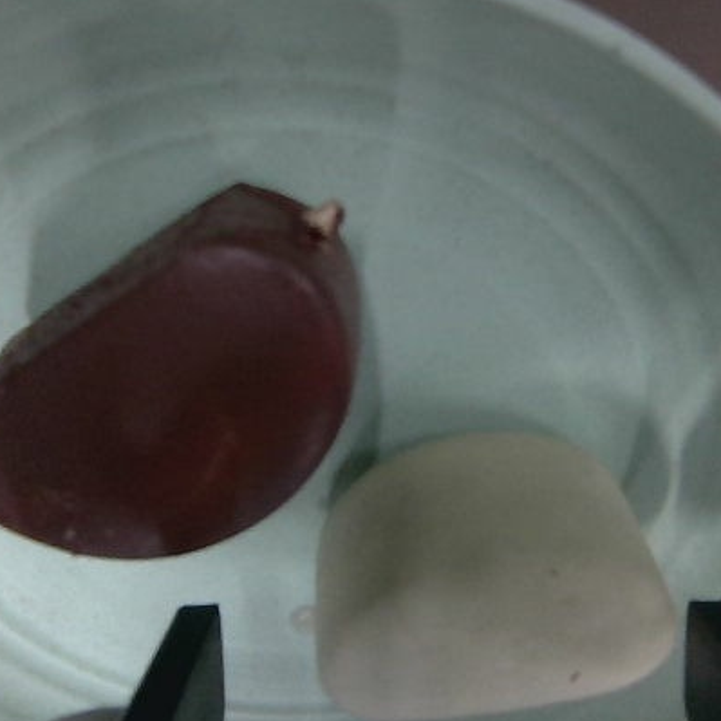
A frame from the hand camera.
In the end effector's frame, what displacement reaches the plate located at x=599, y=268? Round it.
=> right 2 centimeters / up 7 centimeters / back 1 centimeter
